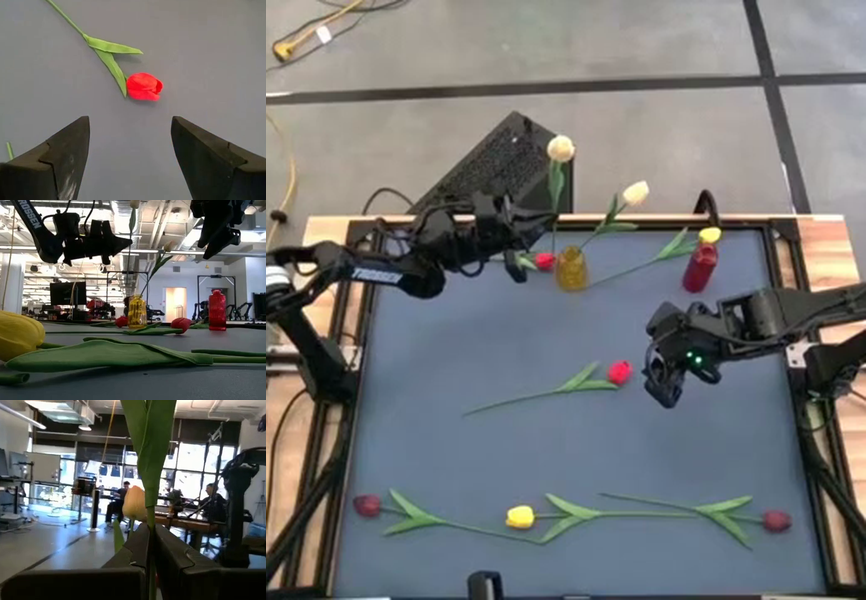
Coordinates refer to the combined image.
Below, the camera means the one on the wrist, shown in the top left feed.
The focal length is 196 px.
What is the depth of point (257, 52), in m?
0.26
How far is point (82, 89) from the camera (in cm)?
29.0
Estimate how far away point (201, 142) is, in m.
0.07
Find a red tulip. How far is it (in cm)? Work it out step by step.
Position in the image: (144, 86)
Endpoints: (126, 85), (162, 87)
Span in the image = √((162 − 126)² + (87 − 85)²) = 36 px
Actual span ≈ 4.5 cm
Depth = focal length × actual span / span in the image = 196 × 4.5 / 36 = 24.5 cm
